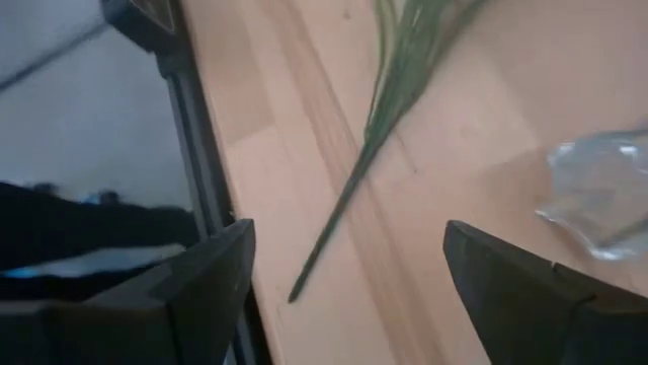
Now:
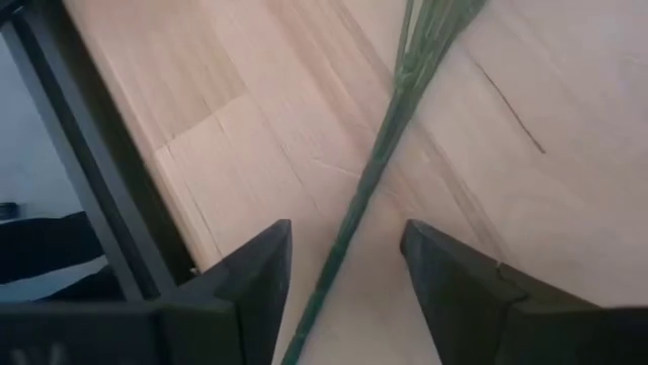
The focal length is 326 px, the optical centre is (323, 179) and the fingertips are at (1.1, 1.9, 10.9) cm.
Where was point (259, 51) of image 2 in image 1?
[286, 104]
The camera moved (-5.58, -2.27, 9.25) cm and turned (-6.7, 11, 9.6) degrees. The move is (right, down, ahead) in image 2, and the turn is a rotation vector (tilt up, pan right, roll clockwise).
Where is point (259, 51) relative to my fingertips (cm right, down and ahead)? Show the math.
In image 1: (286, 104)
Lens distortion: small
Corrected for the turn = (286, 104) rotated by (6.7, -11, -9.6) degrees = (201, 72)
Parallax in x = 201 - 259 = -58 px
Pixels from centre = 201 - 323 = -122 px
Depth = (focal length * move right - pixels from centre * move ahead) / parallax = (326 * (-5.58) - (-122) * 9.25) / (-58) = (-1819.08 - (-1128.5)) / (-58) = -690.58 / (-58) = 11.9 cm
Right of the camera = (x - centre x) * depth / focal length = (259 - 323) * 11.9 / 326 = -2.3 cm
Down from the camera = (y - centre y) * depth / focal length = (51 - 179) * 11.9 / 326 = -4.7 cm
From the fingertips = (right, down, depth) - fingertips = (-2.3, -4.7, 11.9) - (1.1, 1.9, 10.9) = (-3.4, -6.6, 1.0) cm
Would the fingertips close on that exact spot? no
